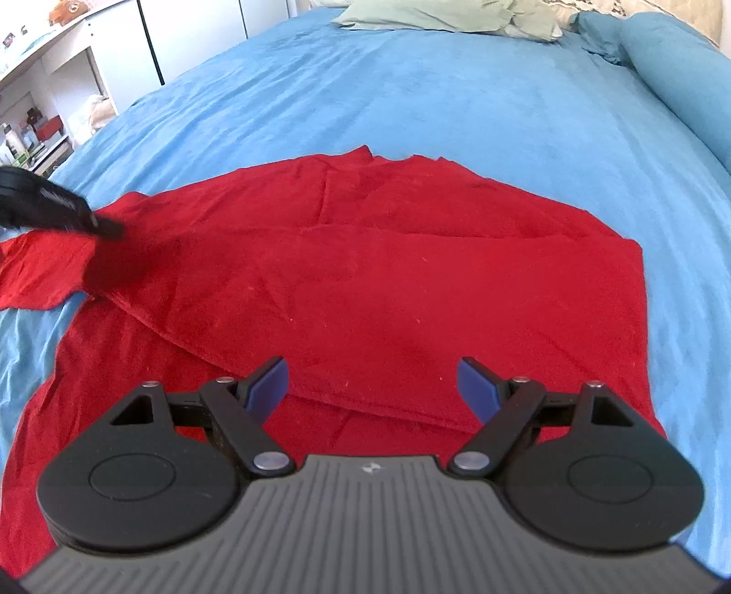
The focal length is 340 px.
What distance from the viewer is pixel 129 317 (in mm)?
212

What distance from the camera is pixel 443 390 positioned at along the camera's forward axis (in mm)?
165

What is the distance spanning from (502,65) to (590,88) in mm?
169

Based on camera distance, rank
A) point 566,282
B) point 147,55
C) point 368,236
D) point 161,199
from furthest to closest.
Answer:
point 147,55, point 161,199, point 368,236, point 566,282

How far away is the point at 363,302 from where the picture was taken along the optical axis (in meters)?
0.203

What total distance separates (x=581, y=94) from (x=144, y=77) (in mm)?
1004

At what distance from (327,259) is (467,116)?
26.5cm

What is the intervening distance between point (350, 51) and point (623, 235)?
2.004ft

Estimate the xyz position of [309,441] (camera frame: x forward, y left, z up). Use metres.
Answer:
(0.157, 0.031, -0.076)

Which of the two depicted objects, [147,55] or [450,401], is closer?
[450,401]

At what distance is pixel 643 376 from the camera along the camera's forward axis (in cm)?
15.2

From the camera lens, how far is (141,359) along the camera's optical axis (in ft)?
0.624

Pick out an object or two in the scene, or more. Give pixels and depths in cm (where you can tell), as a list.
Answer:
- blue bolster (675, 63)
- blue bed cover (411, 92): 40.7 cm
- red garment (389, 283): 21.1 cm
- green pillow (424, 16): 67.8 cm

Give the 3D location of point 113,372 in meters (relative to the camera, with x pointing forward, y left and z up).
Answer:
(0.185, 0.185, -0.059)

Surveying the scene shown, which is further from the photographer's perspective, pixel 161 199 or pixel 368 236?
pixel 161 199

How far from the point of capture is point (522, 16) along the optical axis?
2.016 feet

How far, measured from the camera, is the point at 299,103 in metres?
0.410

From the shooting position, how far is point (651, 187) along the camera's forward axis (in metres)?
0.262
